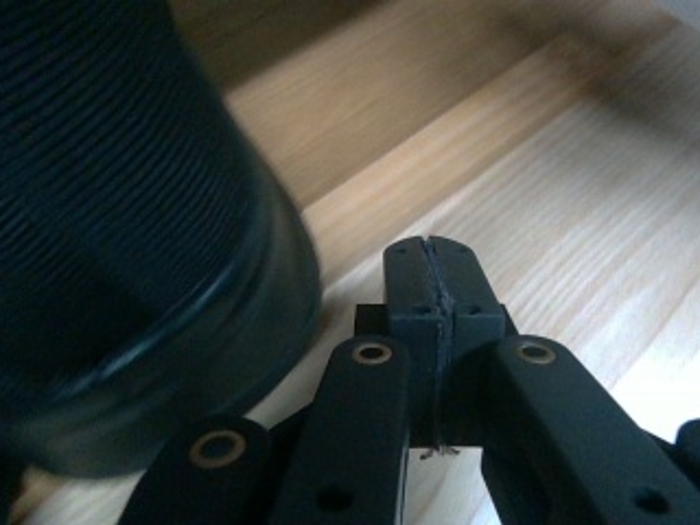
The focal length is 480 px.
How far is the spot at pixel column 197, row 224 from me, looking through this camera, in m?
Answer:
0.081 m
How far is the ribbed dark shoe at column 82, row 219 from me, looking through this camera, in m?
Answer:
0.069 m
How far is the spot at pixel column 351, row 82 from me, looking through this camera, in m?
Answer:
0.167 m
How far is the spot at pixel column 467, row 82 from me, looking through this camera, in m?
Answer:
0.163 m
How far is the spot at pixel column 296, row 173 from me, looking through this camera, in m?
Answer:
0.152 m
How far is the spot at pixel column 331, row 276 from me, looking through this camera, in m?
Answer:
0.136 m
